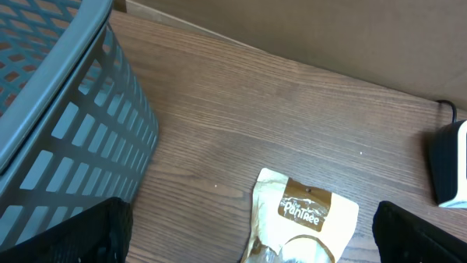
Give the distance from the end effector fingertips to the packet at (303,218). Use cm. 29.4 cm
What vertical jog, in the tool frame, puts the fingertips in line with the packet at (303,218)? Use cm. down 20.8 cm
